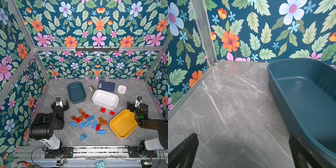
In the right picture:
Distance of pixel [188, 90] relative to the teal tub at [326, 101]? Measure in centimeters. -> Best guess: 41.9 centimeters.
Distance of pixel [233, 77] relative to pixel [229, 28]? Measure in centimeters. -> Best guess: 20.9 centimeters.
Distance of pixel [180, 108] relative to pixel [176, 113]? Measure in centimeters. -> Best guess: 1.6 centimeters.
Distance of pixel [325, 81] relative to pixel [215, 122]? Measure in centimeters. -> Best guess: 30.4 centimeters.
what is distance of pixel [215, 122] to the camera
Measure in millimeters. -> Depth: 209 millimeters.
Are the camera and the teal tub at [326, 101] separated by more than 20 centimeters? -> yes
